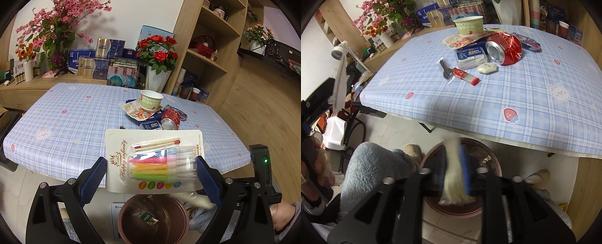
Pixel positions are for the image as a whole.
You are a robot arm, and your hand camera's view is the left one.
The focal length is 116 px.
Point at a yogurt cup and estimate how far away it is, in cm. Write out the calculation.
Position in the image: (151, 99)
Edge pixels: (140, 97), (160, 104)
Apparent size = √((160 - 140)² + (104 - 97)²) = 21 px
Physical size ≈ 7.5 cm
Distance from the camera = focal length × physical size / apparent size = 116 × 7.5 / 21 = 41.4 cm
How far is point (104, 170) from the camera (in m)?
0.102
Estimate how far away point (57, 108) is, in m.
0.373
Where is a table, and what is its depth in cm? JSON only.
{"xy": [62, 120], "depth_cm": 33.9}
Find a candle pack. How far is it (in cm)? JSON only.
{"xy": [153, 161], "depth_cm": 11.4}
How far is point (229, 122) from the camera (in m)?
0.816
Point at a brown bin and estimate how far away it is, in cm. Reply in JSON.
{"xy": [153, 218], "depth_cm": 47.6}
